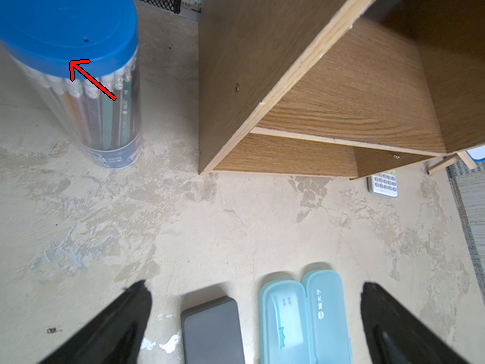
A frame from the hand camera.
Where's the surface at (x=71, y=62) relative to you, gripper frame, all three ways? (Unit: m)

Should be 0.095 m left, 0.082 m up and 0.060 m forward.

